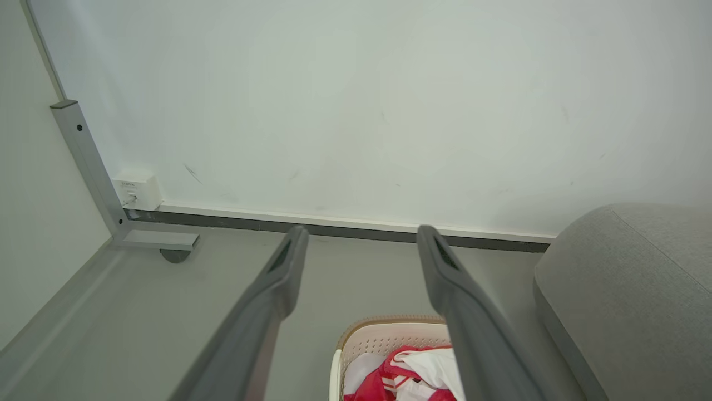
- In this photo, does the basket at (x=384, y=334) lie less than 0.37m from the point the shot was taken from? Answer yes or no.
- No
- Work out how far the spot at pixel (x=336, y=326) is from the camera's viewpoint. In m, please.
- 0.604m
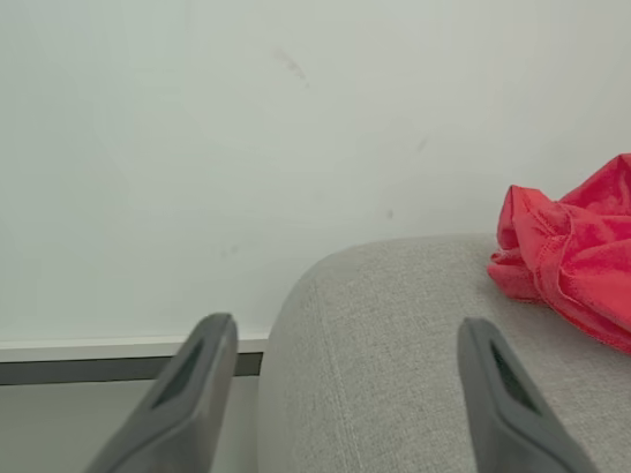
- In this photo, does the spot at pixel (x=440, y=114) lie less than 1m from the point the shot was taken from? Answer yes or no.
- Yes
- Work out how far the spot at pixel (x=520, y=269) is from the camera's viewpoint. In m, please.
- 0.347m
